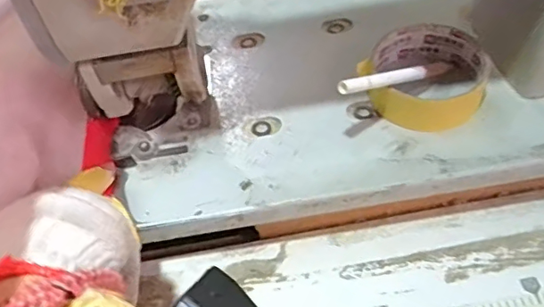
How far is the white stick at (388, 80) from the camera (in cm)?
36.6
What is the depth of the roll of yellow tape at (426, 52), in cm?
38.7
